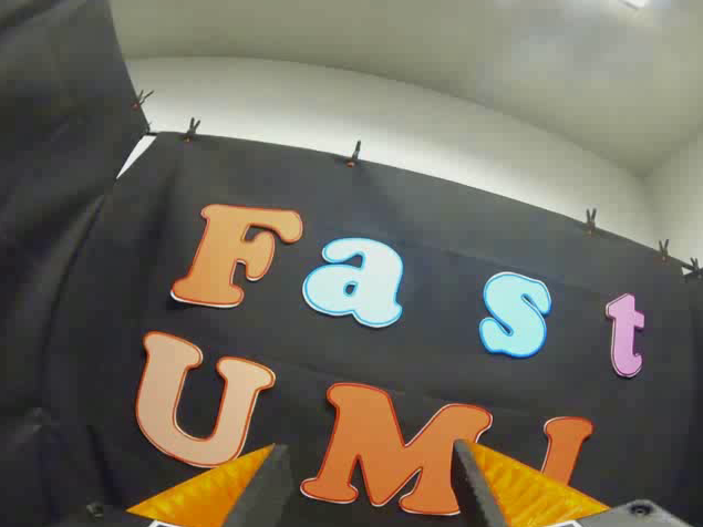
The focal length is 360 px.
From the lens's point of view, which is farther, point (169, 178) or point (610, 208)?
point (610, 208)

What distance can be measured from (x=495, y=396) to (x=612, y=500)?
0.531 m

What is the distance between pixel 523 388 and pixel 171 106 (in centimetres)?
227.5

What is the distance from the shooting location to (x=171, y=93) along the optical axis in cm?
176.9

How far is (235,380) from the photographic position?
0.652 meters

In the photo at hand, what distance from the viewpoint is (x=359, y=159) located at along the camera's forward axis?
3.289ft

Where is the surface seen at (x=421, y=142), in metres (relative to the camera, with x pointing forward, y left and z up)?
(1.654, -0.340, 0.694)

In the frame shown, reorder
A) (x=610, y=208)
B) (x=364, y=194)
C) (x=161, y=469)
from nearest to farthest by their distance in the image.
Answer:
(x=161, y=469) → (x=364, y=194) → (x=610, y=208)

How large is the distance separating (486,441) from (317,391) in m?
0.369

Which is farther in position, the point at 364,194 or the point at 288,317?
the point at 364,194

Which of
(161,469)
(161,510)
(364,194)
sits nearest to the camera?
(161,510)

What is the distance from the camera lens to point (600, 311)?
2.504ft

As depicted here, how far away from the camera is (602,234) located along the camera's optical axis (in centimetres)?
91.0

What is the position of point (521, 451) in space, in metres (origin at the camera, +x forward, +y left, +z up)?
(0.586, -0.360, -0.447)

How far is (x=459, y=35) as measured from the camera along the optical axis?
1.330 metres

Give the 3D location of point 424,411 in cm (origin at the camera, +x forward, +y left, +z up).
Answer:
(63.0, -14.2, -33.0)

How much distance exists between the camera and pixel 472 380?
665mm

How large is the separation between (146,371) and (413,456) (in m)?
0.602

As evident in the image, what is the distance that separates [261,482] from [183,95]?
231.2cm

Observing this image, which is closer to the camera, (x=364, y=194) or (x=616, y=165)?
(x=364, y=194)

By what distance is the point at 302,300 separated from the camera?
0.749m

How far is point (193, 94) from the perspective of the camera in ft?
5.779

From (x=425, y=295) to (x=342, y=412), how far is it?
33.7cm
